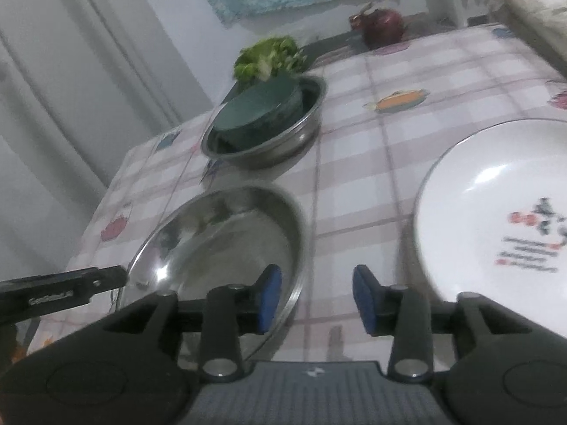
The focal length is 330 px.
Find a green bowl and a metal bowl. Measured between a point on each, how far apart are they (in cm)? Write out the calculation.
Green bowl: pixel (258, 122), depth: about 34.3 cm
Metal bowl: pixel (227, 234), depth: about 30.4 cm
Offset in the image plane: about 11.9 cm
Depth offset = 34.3 - 30.4 = 3.9 cm
Straight-line distance = sqrt(offset in the image plane^2 + depth offset^2) = sqrt(11.9^2 + 3.9^2) = 12.5 cm
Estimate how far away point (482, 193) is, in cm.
21.9
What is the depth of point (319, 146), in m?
0.366
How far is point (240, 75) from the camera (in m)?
0.694
